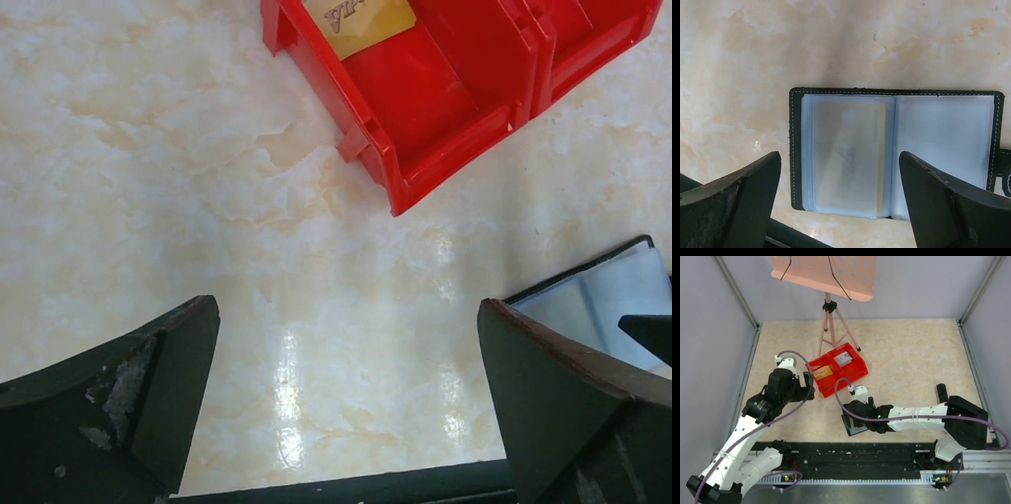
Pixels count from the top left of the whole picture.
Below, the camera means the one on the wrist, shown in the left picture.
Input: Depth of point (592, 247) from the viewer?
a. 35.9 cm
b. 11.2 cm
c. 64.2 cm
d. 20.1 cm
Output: a. 35.9 cm
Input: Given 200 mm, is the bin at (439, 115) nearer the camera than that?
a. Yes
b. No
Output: b. No
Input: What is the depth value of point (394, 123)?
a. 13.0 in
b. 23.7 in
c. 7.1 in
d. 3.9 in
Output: a. 13.0 in
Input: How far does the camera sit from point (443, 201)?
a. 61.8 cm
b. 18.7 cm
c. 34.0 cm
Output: c. 34.0 cm
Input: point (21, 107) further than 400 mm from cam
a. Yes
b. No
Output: b. No
